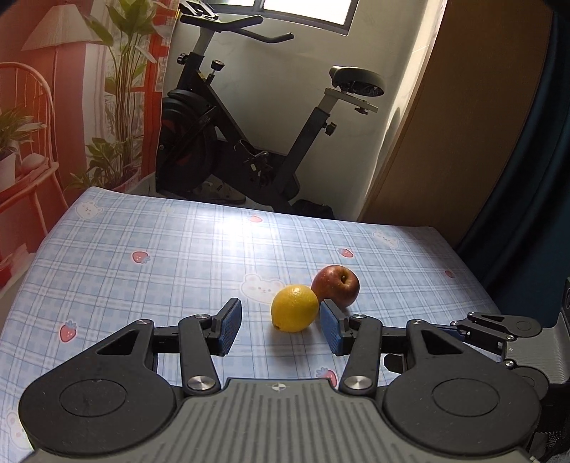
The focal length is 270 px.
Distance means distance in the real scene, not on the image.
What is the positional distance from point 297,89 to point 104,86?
85.2 cm

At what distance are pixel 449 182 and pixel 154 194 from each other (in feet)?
3.908

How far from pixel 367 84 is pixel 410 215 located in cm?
44.9

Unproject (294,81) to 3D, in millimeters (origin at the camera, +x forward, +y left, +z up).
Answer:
(1094, -71, 753)

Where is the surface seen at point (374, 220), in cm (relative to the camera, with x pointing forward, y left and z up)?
(72.7, -27.1, 5.9)

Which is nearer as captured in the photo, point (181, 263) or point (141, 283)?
point (141, 283)

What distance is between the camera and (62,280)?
0.920ft

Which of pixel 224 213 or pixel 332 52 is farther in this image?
pixel 332 52

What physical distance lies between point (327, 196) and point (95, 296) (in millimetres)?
1253

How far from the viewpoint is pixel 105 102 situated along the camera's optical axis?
0.639 m

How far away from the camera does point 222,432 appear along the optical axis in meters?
0.043

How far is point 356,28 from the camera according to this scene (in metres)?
0.869

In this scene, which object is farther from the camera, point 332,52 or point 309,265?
point 332,52

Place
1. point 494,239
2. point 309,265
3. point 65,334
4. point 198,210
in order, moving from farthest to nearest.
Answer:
point 494,239 > point 198,210 > point 309,265 > point 65,334

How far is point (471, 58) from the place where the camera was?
394mm

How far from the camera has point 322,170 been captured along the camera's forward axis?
4.334 feet

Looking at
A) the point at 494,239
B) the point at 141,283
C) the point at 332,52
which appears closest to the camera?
the point at 141,283

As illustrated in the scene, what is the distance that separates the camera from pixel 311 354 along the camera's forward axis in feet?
1.017

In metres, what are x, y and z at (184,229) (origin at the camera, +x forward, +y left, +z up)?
(0.429, 0.159, 0.021)

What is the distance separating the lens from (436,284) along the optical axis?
0.472 meters

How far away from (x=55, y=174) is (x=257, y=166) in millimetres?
672

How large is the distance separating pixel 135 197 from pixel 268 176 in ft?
2.208

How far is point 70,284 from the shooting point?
28.1cm
